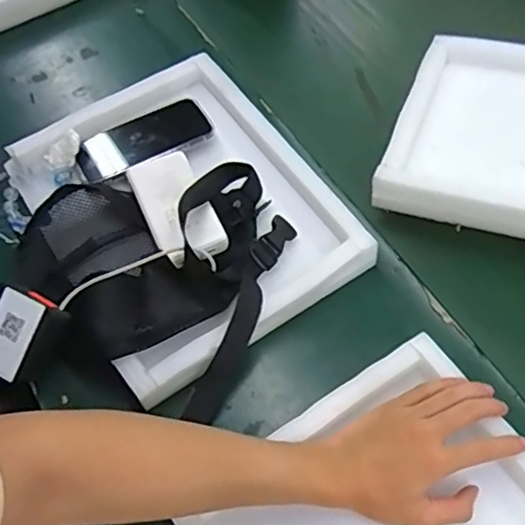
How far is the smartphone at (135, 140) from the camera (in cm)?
70.7
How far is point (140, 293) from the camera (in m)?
0.600
